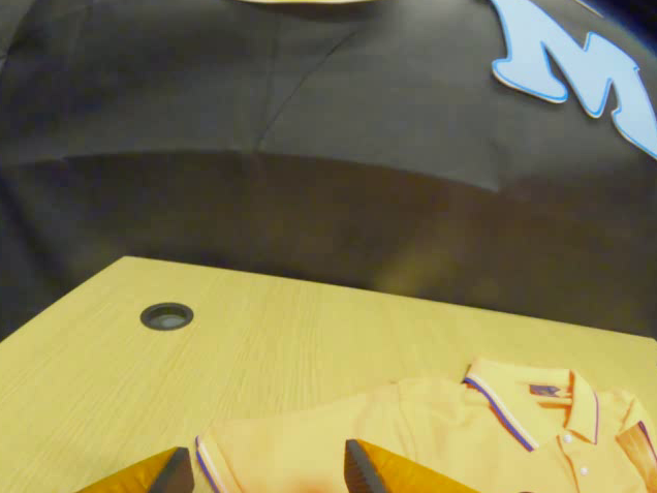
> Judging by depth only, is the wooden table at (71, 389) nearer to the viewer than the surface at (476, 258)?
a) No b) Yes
b
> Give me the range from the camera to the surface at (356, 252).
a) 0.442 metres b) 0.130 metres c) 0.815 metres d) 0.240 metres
a
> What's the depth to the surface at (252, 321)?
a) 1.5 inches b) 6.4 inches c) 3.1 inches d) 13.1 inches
d
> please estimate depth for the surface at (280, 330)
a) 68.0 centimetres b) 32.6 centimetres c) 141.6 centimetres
b
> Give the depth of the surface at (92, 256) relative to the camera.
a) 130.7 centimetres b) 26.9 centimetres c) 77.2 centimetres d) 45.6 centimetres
d
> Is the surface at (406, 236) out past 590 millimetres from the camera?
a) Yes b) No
b
